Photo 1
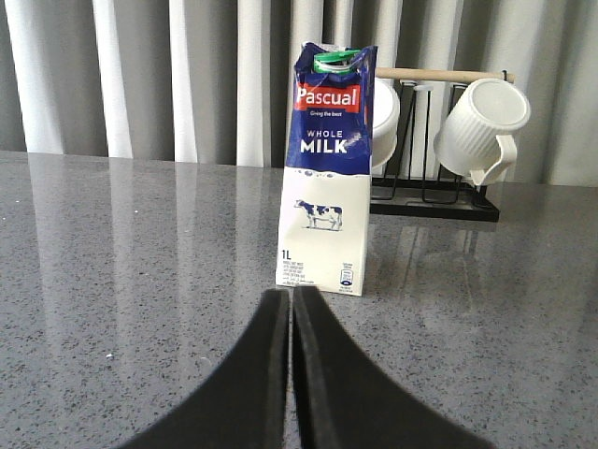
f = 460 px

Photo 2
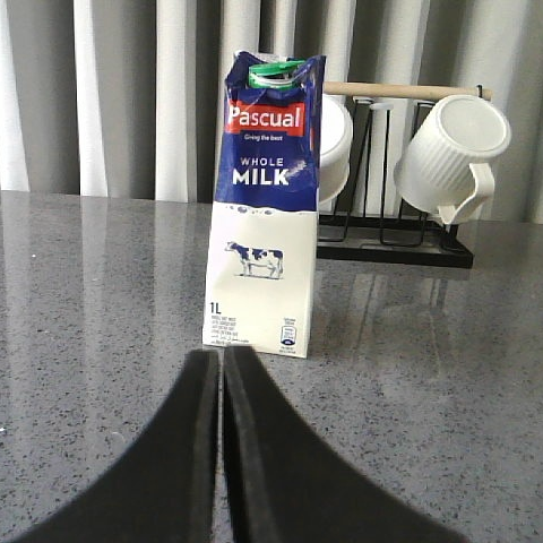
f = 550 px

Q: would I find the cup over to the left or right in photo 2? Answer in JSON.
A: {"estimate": "right"}
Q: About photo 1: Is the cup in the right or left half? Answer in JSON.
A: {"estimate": "right"}
